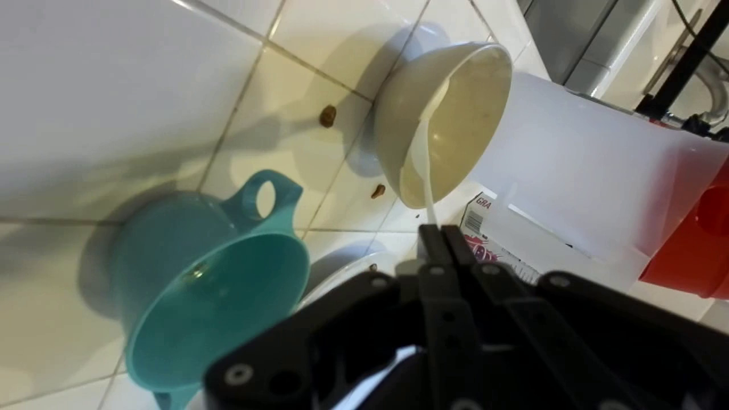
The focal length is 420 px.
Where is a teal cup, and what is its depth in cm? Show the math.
Pixel: (216, 248)
Edges: (127, 339), (299, 186)
Size in the image = √((299 - 127)² + (339 - 186)²) = 230 px
True size ≈ 9.3 cm
Depth = focal length · true size / size in the image = 420 · 9.3 / 230 = 17.0 cm
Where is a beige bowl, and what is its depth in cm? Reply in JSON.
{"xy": [479, 109], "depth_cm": 33.4}
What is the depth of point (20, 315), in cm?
19.7
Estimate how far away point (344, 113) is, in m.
0.286
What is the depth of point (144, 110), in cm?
18.6
